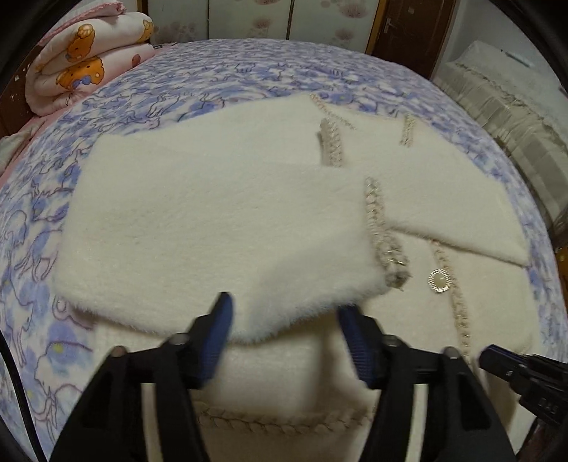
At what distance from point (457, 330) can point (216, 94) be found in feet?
1.60

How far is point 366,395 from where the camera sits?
0.355 ft

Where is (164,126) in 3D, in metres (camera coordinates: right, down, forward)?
(-0.181, -0.162, 0.274)

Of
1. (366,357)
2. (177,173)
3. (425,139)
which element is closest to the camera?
(366,357)

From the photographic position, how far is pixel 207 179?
0.18m

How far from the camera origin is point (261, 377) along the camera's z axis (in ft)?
0.37

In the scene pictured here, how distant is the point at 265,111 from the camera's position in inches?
11.25

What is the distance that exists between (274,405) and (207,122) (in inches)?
12.45

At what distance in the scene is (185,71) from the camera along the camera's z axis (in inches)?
18.18

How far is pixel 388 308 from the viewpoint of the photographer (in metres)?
0.14

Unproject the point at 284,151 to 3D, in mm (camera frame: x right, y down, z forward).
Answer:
(1, -87, 231)

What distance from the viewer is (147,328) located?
0.11 m

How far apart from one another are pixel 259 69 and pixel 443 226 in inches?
21.55

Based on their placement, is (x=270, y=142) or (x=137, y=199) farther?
(x=270, y=142)

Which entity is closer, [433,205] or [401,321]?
[401,321]

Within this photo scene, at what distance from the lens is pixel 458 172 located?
28.1cm

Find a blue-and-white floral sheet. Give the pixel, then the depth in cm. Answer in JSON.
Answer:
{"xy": [248, 77], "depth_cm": 42.2}

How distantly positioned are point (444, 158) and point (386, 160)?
0.16 m
